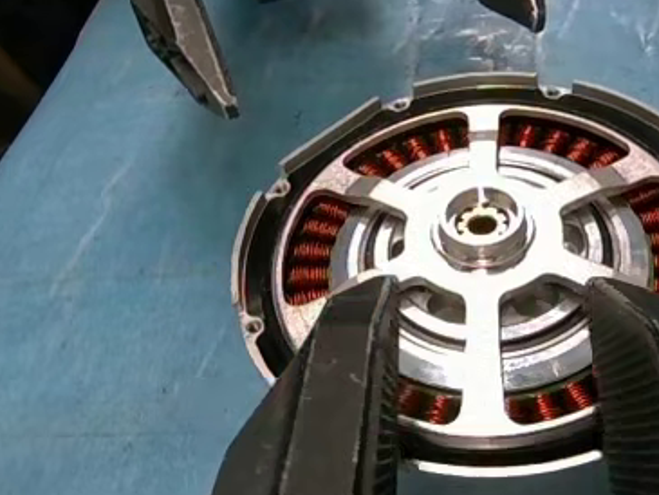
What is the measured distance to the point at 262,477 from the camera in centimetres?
6.4

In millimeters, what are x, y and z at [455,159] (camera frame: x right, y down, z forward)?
(25, -17, 135)

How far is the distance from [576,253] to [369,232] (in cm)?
3.7

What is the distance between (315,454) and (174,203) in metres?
0.15

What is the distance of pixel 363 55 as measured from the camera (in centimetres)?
23.8

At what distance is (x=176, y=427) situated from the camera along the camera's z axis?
0.16 metres

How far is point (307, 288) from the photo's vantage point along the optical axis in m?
0.12

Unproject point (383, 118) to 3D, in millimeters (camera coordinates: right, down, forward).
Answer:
(12, -27, 148)

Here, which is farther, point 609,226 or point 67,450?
point 67,450

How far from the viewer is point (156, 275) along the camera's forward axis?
0.19m

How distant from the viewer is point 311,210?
134 millimetres

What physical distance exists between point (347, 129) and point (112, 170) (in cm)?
10.2

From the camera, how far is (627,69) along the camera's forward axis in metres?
0.21

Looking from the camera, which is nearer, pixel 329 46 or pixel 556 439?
pixel 556 439

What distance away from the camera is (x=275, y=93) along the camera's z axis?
232mm

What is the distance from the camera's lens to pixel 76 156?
0.23m

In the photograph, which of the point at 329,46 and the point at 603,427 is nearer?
the point at 603,427

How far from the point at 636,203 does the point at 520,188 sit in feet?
0.07

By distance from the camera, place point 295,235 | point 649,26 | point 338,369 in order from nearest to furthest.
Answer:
point 338,369 → point 295,235 → point 649,26

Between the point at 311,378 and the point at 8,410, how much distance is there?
0.394ft

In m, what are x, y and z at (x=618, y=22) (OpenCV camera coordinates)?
(0.098, -0.076, 0.230)

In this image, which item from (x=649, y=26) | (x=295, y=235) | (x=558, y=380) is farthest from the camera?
(x=649, y=26)

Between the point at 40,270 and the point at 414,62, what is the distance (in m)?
0.13
